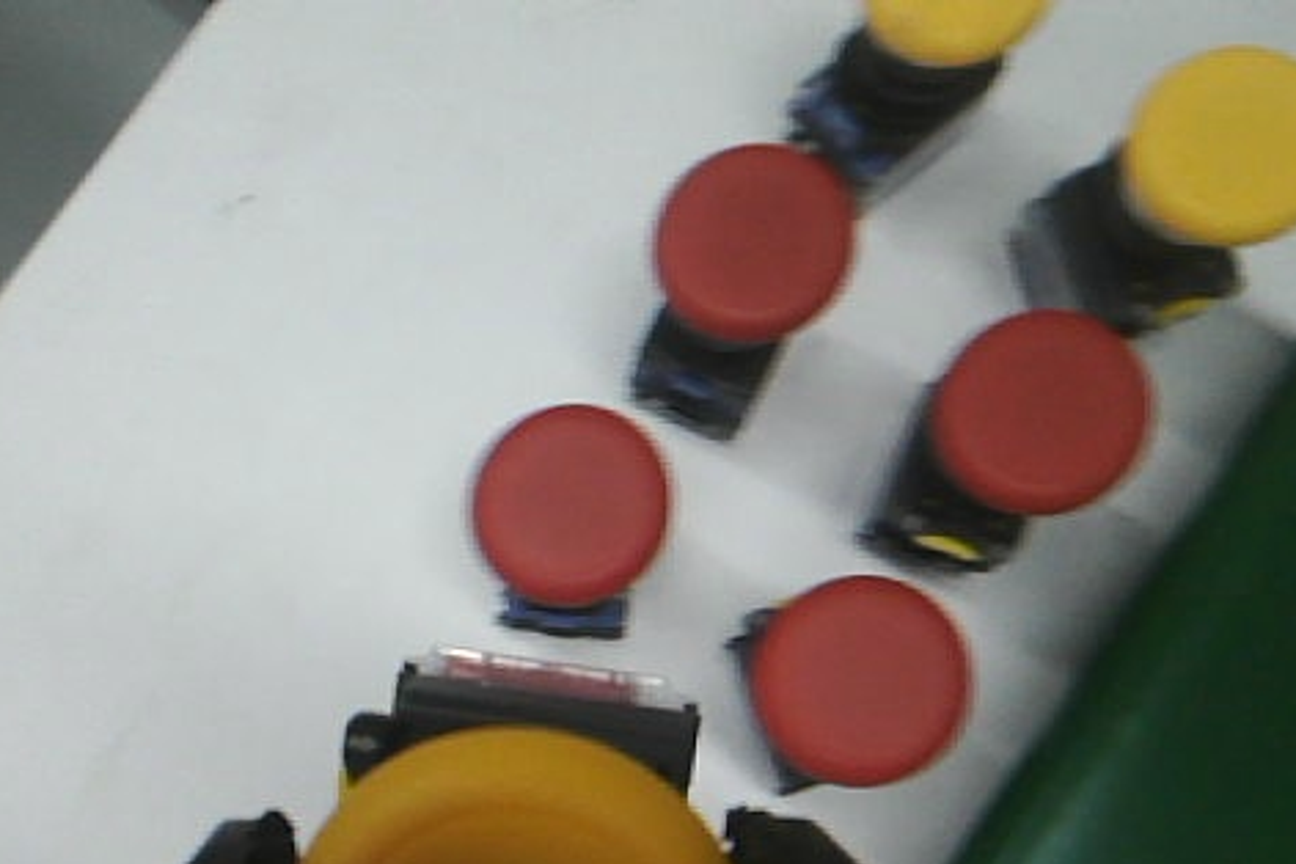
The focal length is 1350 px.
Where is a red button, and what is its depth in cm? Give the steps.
Position in the image: (758, 221)
Edge pixels: (755, 144), (755, 342)
Apparent size = 342 - 144 = 198 px
Actual size ≈ 3.8 cm
Depth = focal length × actual size / apparent size = 1350 × 3.8 / 198 = 25.9 cm
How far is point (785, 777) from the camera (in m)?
0.285
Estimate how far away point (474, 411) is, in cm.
32.9
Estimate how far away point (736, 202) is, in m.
0.253
